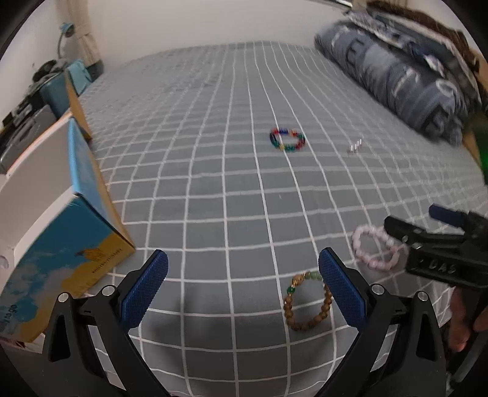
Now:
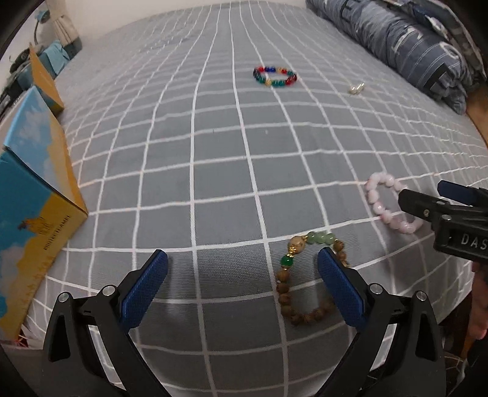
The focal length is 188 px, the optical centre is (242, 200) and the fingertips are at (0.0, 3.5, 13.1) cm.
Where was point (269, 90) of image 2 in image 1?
[282, 155]
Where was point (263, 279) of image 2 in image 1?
[275, 301]
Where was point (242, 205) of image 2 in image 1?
[262, 252]
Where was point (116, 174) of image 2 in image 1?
[161, 220]
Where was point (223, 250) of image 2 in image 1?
[248, 282]
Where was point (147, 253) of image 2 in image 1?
[192, 282]
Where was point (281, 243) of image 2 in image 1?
[288, 278]
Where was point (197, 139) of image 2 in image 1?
[228, 199]
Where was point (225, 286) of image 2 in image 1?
[248, 305]
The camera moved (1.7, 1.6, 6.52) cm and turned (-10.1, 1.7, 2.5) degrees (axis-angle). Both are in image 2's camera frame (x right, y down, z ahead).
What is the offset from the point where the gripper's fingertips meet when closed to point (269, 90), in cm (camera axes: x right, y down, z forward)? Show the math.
In image 1: (282, 155)
Lens distortion: too large to triangulate
Depth by eye ≈ 21.0 cm
Right of the camera ≈ 3.5 cm
Down from the camera ≈ -14.2 cm
Offset = (right, down, depth) - fingertips = (3.5, -14.2, 21.0) - (0.0, 3.5, 13.1) = (3.5, -17.7, 7.9) cm
Between the fingers? no
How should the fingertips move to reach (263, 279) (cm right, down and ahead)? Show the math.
In image 1: (275, 301)
Lens distortion: too large to triangulate
Depth by eye ≈ 11.4 cm
Right of the camera ≈ 1.4 cm
Down from the camera ≈ 5.1 cm
Offset = (right, down, depth) - fingertips = (1.4, 5.1, 11.4) - (0.0, 3.5, 13.1) = (1.4, 1.6, -1.7) cm
Between the fingers? maybe
